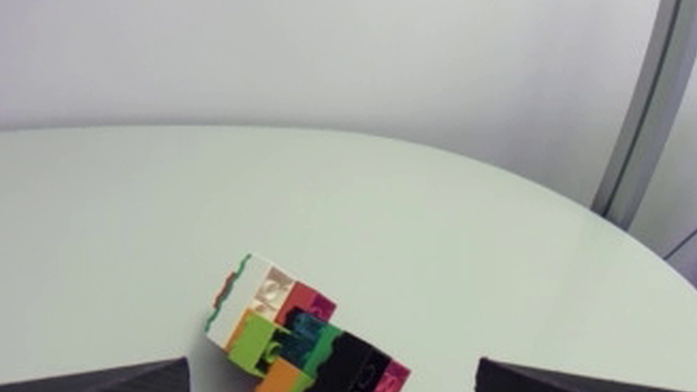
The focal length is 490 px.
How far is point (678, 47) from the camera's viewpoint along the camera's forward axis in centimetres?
49.5

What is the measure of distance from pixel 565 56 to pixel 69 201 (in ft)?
2.551

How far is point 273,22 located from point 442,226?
1.240 feet

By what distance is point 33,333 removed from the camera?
323 mm

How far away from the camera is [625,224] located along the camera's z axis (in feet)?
2.056

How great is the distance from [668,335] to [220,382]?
0.447m

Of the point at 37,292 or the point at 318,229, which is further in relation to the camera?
the point at 318,229

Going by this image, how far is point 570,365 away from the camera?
37.3 centimetres

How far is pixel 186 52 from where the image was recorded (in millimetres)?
664

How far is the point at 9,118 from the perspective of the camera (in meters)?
0.648

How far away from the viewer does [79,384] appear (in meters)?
0.068

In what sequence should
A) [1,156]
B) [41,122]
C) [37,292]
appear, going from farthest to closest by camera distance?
[41,122] → [1,156] → [37,292]

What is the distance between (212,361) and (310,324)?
11.4 centimetres

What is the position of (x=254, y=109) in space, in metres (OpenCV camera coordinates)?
(-0.143, -0.134, 0.732)

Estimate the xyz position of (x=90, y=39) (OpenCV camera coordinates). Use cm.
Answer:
(-37.6, -24.0, 61.9)

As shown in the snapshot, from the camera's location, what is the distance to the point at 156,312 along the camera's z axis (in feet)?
1.214

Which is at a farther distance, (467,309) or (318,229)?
(318,229)

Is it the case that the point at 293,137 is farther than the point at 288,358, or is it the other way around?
the point at 293,137

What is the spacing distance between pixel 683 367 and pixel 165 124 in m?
0.760

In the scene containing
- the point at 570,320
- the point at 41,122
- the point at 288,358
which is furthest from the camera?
the point at 41,122

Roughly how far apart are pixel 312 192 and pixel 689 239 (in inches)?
37.49

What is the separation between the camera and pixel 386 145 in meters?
0.716

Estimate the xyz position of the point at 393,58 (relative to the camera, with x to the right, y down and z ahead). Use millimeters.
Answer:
(68, -211, 722)
